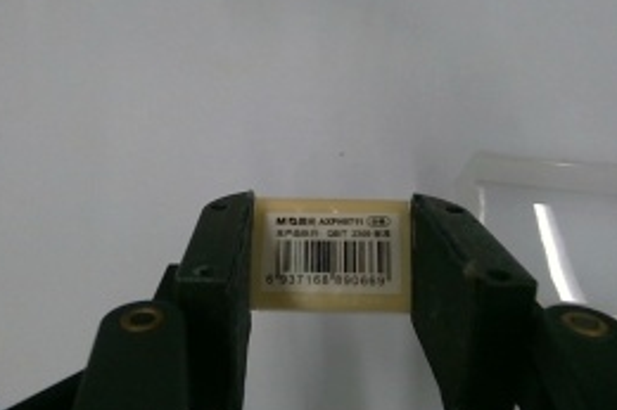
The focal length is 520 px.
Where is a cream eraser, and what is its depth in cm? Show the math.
Pixel: (331, 245)
Edges: (331, 200), (331, 309)
Apparent span = 309 - 200 = 109 px
True span: about 1.9 cm
Depth = focal length * true span / apparent span = 520 * 1.9 / 109 = 9.1 cm
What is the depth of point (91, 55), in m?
0.19
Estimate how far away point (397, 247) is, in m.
0.09
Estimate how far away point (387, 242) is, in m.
0.09
